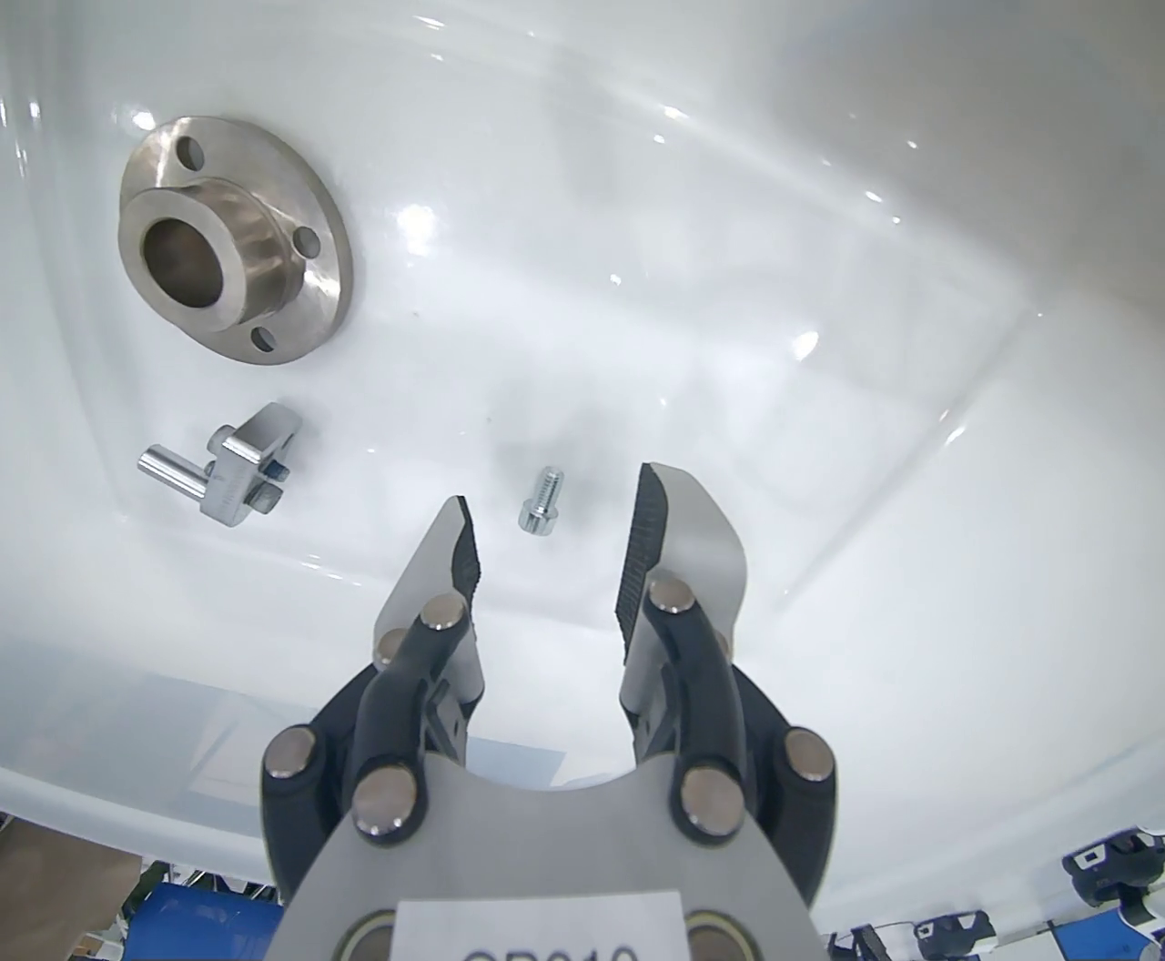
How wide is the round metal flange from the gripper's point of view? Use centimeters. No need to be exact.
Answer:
6 cm
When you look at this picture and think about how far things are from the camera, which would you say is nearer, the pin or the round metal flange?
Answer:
The round metal flange
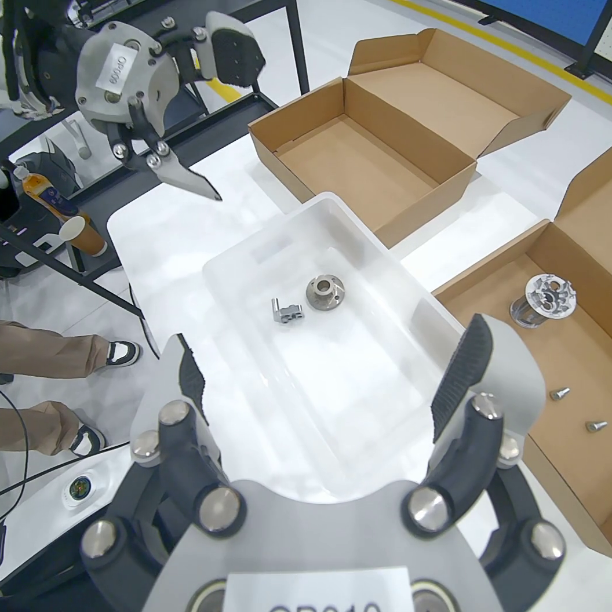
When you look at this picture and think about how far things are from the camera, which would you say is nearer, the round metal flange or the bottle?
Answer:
The round metal flange
